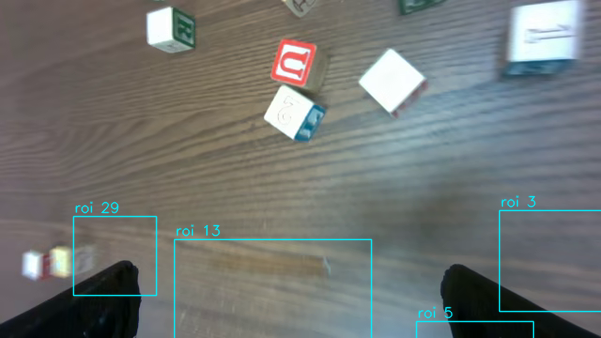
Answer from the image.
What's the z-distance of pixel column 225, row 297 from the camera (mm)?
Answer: 287mm
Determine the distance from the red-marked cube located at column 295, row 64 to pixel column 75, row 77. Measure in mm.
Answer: 322mm
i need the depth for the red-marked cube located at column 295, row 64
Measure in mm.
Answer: 218mm
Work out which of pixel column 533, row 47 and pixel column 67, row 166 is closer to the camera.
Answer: pixel column 533, row 47
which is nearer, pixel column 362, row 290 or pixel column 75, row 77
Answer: pixel column 362, row 290
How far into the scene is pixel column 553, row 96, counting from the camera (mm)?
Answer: 182mm
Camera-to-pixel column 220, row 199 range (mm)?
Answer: 287mm
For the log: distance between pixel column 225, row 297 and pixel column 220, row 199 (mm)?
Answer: 93mm
